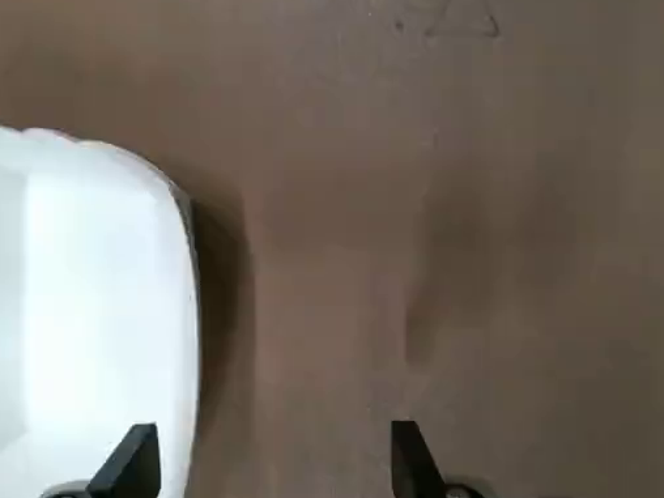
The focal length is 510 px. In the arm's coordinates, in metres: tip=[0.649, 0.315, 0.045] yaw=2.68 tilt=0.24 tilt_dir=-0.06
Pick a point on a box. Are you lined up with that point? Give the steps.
Box: pixel (29, 318)
Spot straight below the gripper: (303, 383)
Error right in the image ≈ -0.111 m
Error up in the image ≈ 0.019 m
Image right, in the arm's axes = (cos(yaw), sin(yaw)) = (cos(2.68), sin(2.68)) = (-0.895, 0.445)
Image up, in the arm's axes = (-sin(yaw), cos(yaw)) = (-0.445, -0.895)
Move = error right × image right + error up × image up = -0.111 × (-0.895, 0.445) + 0.019 × (-0.445, -0.895) = (0.091, -0.066) m
New position = tip + move = (0.649, 0.315) + (0.091, -0.066) = (0.740, 0.249) m
Length of the move = √(0.091² + (-0.066)²) = 0.112 m
Lined up (within 0.02 m)? 0.112 ≥ 0.02, so no
